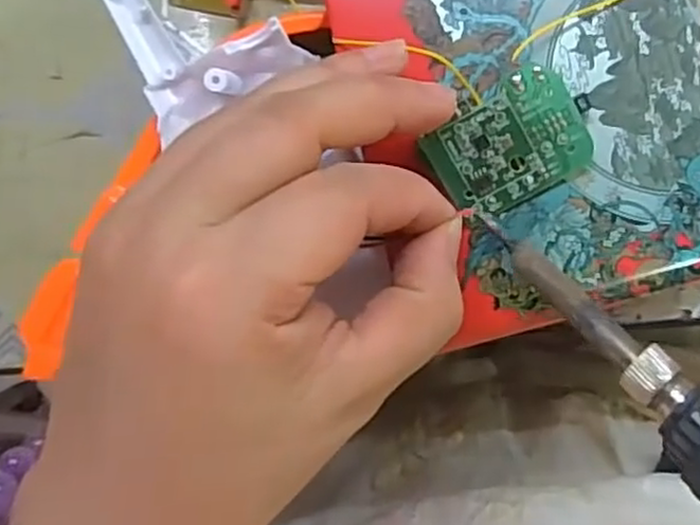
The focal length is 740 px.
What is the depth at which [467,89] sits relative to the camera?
0.202 meters

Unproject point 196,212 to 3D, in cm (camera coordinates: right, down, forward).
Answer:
(-3.0, -1.2, 16.3)

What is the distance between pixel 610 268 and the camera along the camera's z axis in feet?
0.651

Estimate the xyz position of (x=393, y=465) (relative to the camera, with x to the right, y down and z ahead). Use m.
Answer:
(0.025, 0.092, 0.367)

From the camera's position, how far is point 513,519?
301 mm

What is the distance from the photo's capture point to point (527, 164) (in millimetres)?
197

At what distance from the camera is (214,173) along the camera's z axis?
0.164m

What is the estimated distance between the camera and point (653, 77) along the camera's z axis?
0.637 feet

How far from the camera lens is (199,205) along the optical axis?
0.163 meters

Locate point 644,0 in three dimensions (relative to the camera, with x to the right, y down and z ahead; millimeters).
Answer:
(86, -76, 194)

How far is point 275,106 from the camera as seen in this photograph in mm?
166

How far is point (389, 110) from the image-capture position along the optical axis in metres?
0.176
